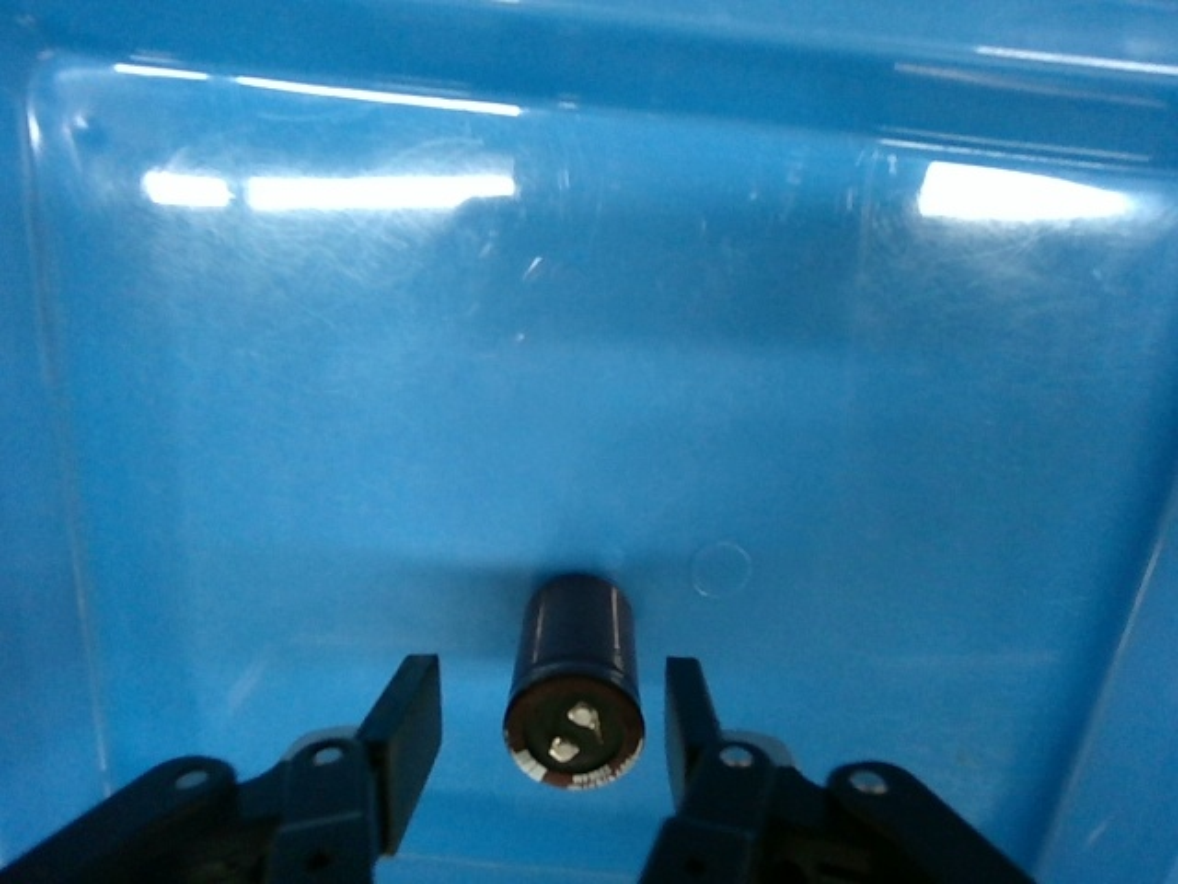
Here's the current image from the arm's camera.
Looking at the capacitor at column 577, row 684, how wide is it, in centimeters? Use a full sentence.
A grasp on the capacitor at column 577, row 684 requires a jaw opening of about 2.8 centimeters.
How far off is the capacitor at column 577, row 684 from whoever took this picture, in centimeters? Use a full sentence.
The distance from the camera to the capacitor at column 577, row 684 is 14.9 centimeters.
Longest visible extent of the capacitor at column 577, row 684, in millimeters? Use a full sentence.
Taking its longest dimension, the capacitor at column 577, row 684 measures about 53 millimeters.
